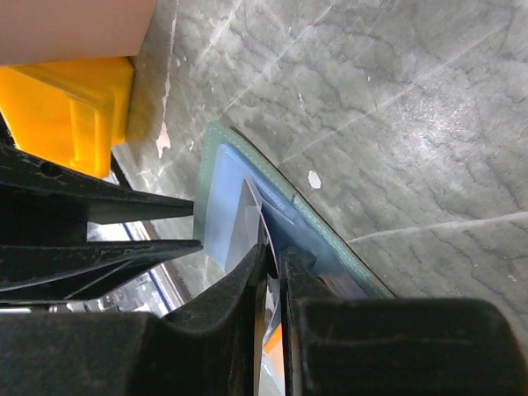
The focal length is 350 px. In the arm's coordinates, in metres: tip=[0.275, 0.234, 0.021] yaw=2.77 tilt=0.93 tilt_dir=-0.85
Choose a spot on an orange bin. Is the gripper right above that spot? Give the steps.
Orange bin: at (63, 109)
Spot straight below the gripper: (300, 237)
Gap right in the picture ≈ -0.268 m
Gap up in the picture ≈ 0.016 m
Picture right, in the arm's axes = (cos(yaw), sin(yaw)) = (cos(2.77), sin(2.77)) = (-0.932, 0.363)
Picture up, in the arm's axes = (-sin(yaw), cos(yaw)) = (-0.363, -0.932)
Move = gap right × picture right + gap up × picture up = -0.268 × (-0.932, 0.363) + 0.016 × (-0.363, -0.932) = (0.244, -0.112) m
Goal = tip + move = (0.275, 0.234) + (0.244, -0.112) = (0.519, 0.122) m
Distance to move = √(0.244² + (-0.112)²) = 0.268 m
Lined up (within 0.02 m)? 0.268 ≥ 0.02, so no
